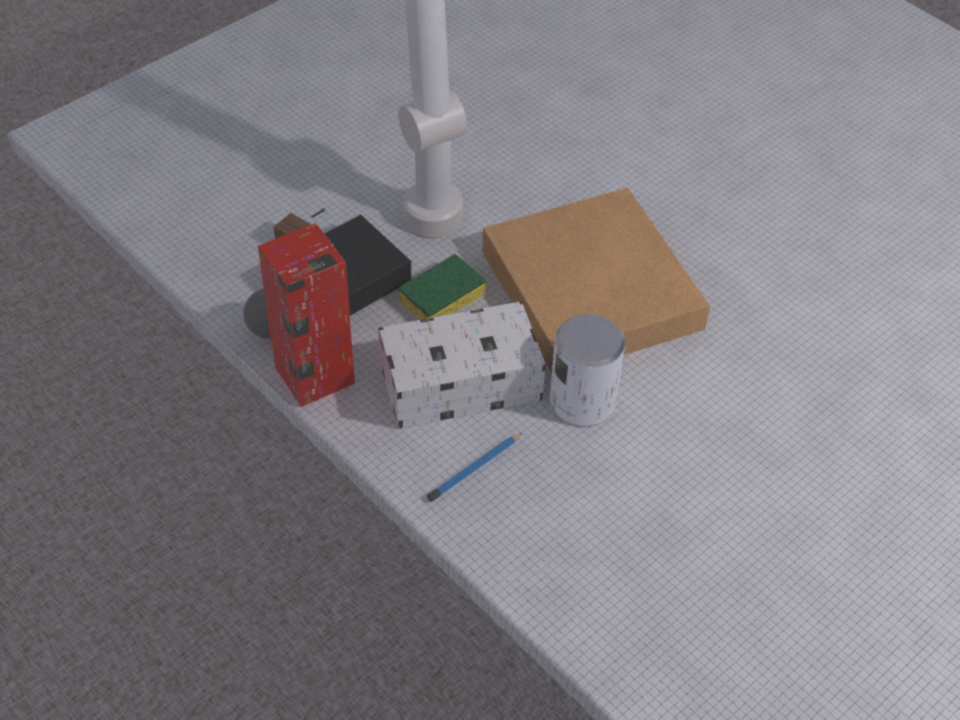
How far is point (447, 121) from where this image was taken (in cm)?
161.1

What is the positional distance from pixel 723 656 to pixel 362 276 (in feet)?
1.97

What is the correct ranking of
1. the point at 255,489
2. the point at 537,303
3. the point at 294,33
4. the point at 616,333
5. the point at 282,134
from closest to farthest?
the point at 616,333 → the point at 537,303 → the point at 282,134 → the point at 294,33 → the point at 255,489

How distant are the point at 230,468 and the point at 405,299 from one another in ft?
3.04

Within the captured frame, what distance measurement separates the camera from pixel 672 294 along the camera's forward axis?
1621mm

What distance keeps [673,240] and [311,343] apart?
50.2 centimetres

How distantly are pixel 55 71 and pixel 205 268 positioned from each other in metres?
1.67

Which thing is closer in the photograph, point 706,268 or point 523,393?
point 523,393

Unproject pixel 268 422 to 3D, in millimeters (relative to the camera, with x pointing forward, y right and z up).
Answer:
(2527, -380, -112)

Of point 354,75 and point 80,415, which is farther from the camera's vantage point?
point 80,415

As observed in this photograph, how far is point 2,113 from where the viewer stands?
10.012ft

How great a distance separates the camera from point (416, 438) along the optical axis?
5.033 ft

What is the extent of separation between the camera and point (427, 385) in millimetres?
1498

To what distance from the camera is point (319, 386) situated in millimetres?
1549

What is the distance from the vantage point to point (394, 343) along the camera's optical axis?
1.53 metres

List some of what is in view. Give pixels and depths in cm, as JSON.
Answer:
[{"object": "box", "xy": [308, 313], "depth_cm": 145.4}]

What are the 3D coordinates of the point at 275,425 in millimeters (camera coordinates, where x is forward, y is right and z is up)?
(2523, -367, -117)

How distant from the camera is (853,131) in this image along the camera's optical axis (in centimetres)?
187.5
